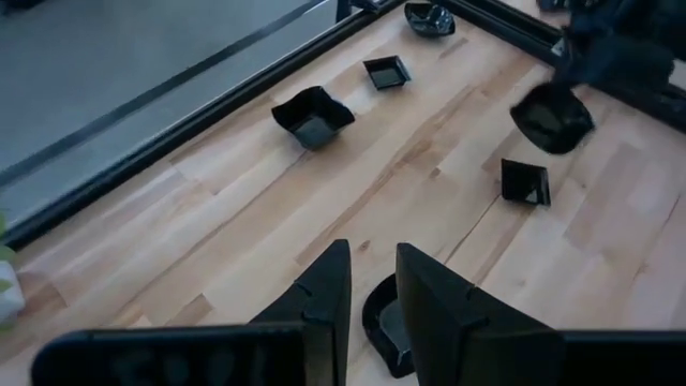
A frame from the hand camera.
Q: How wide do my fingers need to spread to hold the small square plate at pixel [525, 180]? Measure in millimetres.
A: 60mm.
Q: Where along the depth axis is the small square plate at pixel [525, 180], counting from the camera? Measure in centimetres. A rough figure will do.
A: 45cm.
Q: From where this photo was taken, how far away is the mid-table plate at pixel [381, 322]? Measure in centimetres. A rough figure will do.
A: 36cm.
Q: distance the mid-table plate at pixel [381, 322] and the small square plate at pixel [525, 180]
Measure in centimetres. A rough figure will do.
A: 27cm.
